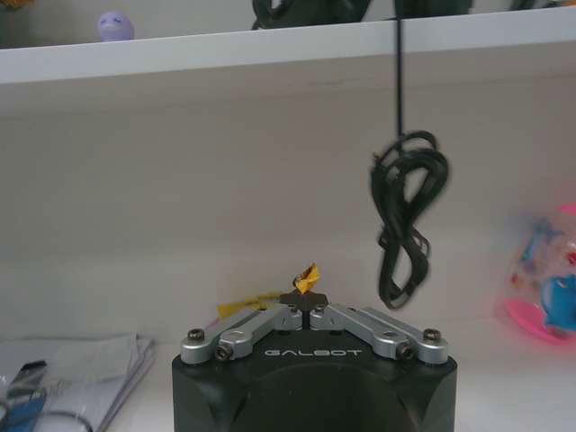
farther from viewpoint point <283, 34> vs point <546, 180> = point <546, 180>
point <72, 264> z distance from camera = 50.6cm
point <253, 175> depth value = 47.1cm
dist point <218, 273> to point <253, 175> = 15.3cm
